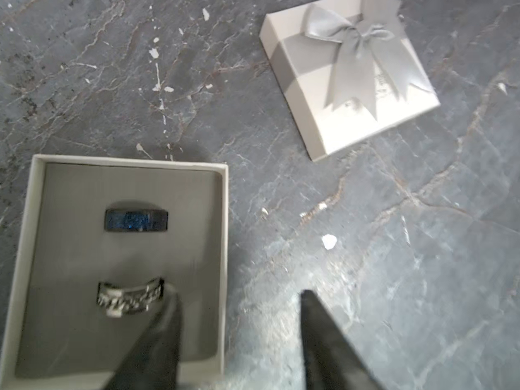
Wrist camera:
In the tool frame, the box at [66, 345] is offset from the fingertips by 7.3 cm to the left, 3.1 cm down and 0.8 cm forward.
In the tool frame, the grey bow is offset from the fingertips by 6.7 cm to the right, 7.2 cm up and 9.1 cm forward.
